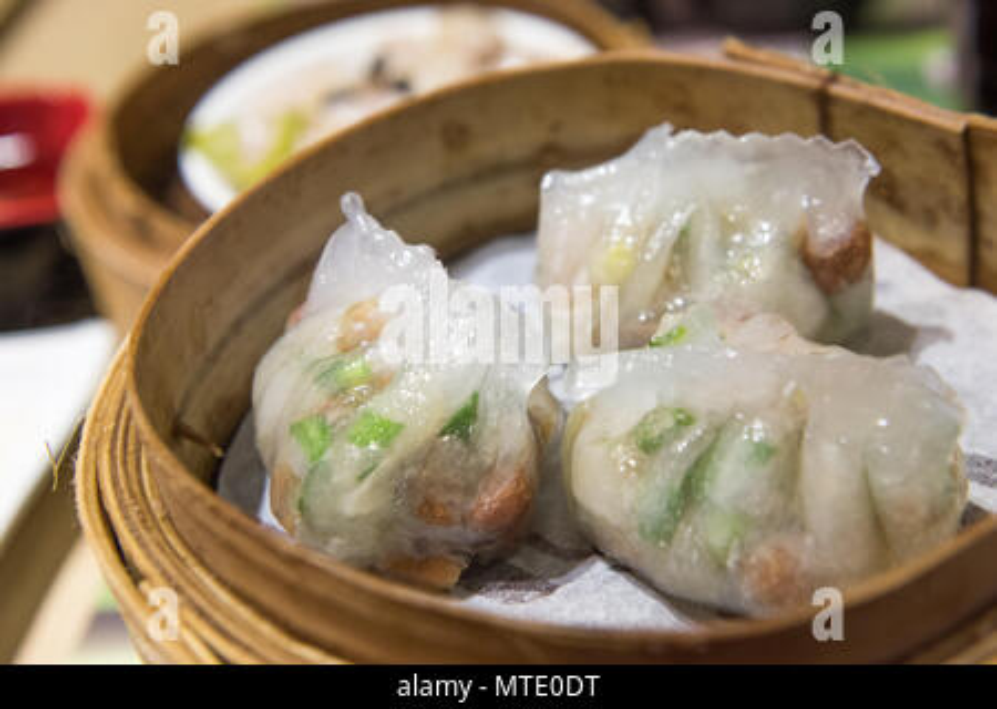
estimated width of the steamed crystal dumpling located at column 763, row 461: 58 mm
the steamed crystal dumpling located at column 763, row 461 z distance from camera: 249 mm
